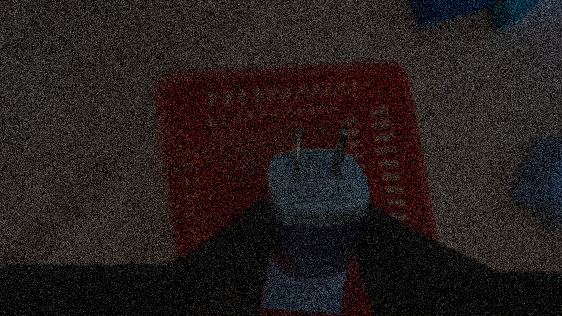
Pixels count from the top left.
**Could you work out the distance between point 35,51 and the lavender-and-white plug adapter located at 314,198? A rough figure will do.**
16 centimetres

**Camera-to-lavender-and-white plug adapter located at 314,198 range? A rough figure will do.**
8 centimetres

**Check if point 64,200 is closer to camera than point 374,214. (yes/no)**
no

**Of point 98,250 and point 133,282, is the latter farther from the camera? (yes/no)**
no

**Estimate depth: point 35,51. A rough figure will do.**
14 centimetres

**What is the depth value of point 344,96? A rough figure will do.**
16 centimetres

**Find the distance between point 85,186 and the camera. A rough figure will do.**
14 centimetres

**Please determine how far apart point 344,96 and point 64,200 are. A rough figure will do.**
15 centimetres

